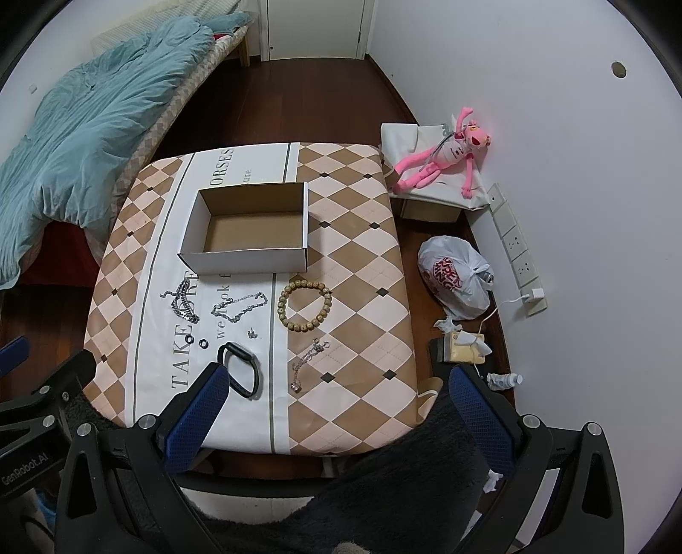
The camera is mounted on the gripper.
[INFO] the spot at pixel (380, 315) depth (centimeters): 37.0
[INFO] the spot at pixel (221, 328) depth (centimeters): 34.4
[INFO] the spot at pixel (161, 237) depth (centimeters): 38.9
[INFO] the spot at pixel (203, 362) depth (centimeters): 32.3
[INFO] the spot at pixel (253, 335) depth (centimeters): 34.4
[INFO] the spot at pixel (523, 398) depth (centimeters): 63.3
